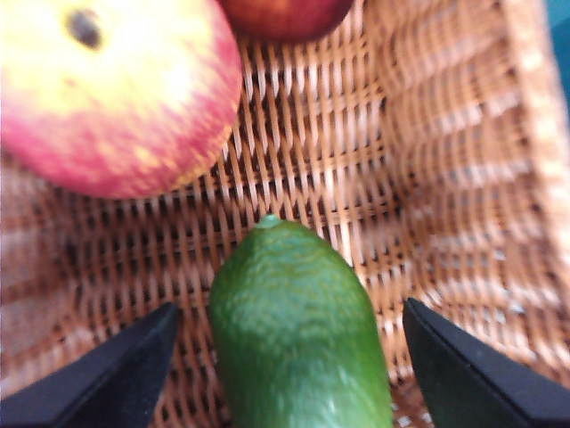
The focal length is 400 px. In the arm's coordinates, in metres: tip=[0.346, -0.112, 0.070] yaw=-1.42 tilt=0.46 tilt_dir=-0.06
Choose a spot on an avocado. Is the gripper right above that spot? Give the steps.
Avocado: at (297, 343)
Going straight down, the gripper lands at: (294, 311)
Error right in the image: about 0.000 m
Error up in the image: about -0.006 m
Image right, in the arm's axes = (cos(yaw), sin(yaw)) = (cos(-1.42), sin(-1.42)) = (0.150, -0.989)
Image up, in the arm's axes = (-sin(yaw), cos(yaw)) = (0.989, 0.150)
Move = error right * image right + error up * image up = 0.000 * (0.150, -0.989) + (-0.006) * (0.989, 0.150) = (-0.006, -0.001) m
Goal = tip + move = (0.346, -0.112) + (-0.006, -0.001) = (0.340, -0.113) m
Distance to move = sqrt((-0.006)^2 + (-0.001)^2) = 0.006 m
Lined up (within 0.02 m)? 0.006 < 0.02, so yes
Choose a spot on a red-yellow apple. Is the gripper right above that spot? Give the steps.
Red-yellow apple: at (107, 89)
Going straight down, the gripper lands at: (294, 311)
Error right in the image: about -0.045 m
Error up in the image: about 0.055 m
Image right, in the arm's axes = (cos(yaw), sin(yaw)) = (cos(-1.42), sin(-1.42)) = (0.150, -0.989)
Image up, in the arm's axes = (-sin(yaw), cos(yaw)) = (0.989, 0.150)
Move = error right * image right + error up * image up = -0.045 * (0.150, -0.989) + 0.055 * (0.989, 0.150) = (0.048, 0.053) m
Goal = tip + move = (0.346, -0.112) + (0.048, 0.053) = (0.394, -0.059) m
Distance to move = sqrt(0.048^2 + 0.053^2) = 0.072 m
Lined up (within 0.02 m)? 0.072 >= 0.02, so no
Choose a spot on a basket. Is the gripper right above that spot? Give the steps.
Basket: at (445, 178)
Going straight down, the gripper lands at: (294, 311)
Error right in the image: about 0.058 m
Error up in the image: about 0.045 m
Image right, in the arm's axes = (cos(yaw), sin(yaw)) = (cos(-1.42), sin(-1.42)) = (0.150, -0.989)
Image up, in the arm's axes = (-sin(yaw), cos(yaw)) = (0.989, 0.150)
Move = error right * image right + error up * image up = 0.058 * (0.150, -0.989) + 0.045 * (0.989, 0.150) = (0.053, -0.051) m
Goal = tip + move = (0.346, -0.112) + (0.053, -0.051) = (0.399, -0.163) m
Distance to move = sqrt(0.053^2 + (-0.051)^2) = 0.074 m
Lined up (within 0.02 m)? 0.074 >= 0.02, so no
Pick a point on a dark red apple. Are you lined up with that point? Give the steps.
Dark red apple: at (285, 13)
Going straight down, the gripper lands at: (294, 311)
Error right in the image: about -0.002 m
Error up in the image: about 0.090 m
Image right, in the arm's axes = (cos(yaw), sin(yaw)) = (cos(-1.42), sin(-1.42)) = (0.150, -0.989)
Image up, in the arm's axes = (-sin(yaw), cos(yaw)) = (0.989, 0.150)
Move = error right * image right + error up * image up = -0.002 * (0.150, -0.989) + 0.090 * (0.989, 0.150) = (0.089, 0.015) m
Goal = tip + move = (0.346, -0.112) + (0.089, 0.015) = (0.435, -0.097) m
Distance to move = sqrt(0.089^2 + 0.015^2) = 0.090 m
Lined up (within 0.02 m)? 0.090 >= 0.02, so no
